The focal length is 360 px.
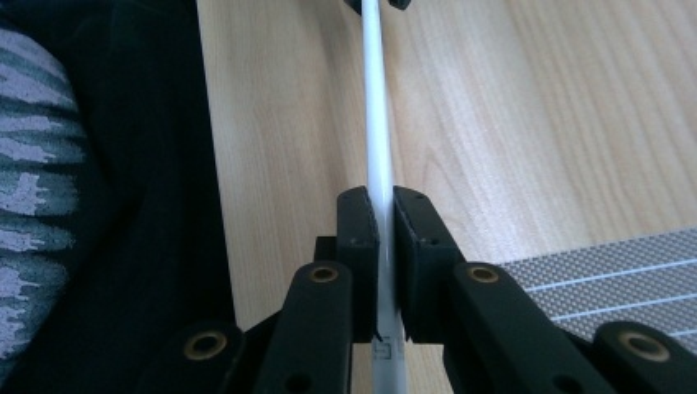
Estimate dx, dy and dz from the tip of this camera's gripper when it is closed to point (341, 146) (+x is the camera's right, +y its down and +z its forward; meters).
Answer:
(-0.012, -0.030, 0.056)

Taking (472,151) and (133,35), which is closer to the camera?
(472,151)

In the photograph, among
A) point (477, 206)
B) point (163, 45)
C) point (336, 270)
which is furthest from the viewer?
point (163, 45)

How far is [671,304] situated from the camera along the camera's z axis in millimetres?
139

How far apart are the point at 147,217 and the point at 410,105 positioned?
0.143 m

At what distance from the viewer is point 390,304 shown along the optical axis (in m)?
0.086

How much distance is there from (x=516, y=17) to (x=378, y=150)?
0.116 meters

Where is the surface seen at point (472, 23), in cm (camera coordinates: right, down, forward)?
(6.2, -8.5, 17.5)

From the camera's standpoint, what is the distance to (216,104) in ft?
0.589

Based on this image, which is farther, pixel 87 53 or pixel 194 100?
pixel 87 53

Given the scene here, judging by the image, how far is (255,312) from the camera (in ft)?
0.510

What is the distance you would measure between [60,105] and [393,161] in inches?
6.87

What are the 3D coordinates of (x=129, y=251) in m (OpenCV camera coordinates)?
(-0.109, 0.028, 0.177)

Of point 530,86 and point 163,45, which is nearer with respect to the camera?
point 530,86

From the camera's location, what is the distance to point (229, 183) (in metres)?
0.170

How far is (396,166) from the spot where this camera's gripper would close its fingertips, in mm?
57

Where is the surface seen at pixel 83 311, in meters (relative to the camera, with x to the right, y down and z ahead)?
(-0.128, 0.056, 0.172)

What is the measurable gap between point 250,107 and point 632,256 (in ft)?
0.594

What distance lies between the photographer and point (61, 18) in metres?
0.243

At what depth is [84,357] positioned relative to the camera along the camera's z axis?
169 millimetres

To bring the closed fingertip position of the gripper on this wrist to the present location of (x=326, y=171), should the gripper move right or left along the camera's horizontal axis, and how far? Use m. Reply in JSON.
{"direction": "left", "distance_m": 0.019}

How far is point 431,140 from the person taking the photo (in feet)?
0.540

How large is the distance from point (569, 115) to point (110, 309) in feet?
0.768

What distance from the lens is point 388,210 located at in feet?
0.336

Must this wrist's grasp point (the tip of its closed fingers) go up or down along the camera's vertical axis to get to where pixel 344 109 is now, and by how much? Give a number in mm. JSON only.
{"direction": "up", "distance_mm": 49}

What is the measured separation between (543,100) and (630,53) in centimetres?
4.6

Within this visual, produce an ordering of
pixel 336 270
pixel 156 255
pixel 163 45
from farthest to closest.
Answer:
pixel 163 45 > pixel 156 255 > pixel 336 270
